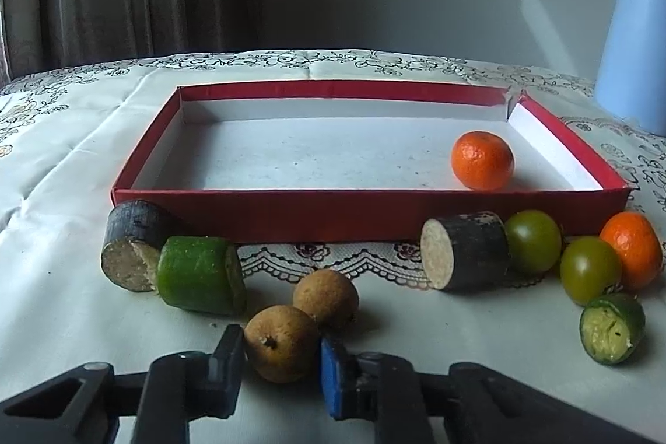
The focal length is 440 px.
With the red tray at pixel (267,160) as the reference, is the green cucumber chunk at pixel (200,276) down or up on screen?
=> down
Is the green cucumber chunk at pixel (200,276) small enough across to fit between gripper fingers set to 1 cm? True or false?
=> false
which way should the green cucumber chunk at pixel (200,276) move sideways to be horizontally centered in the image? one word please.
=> right
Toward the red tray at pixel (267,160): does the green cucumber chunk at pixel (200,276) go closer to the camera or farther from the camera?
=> farther
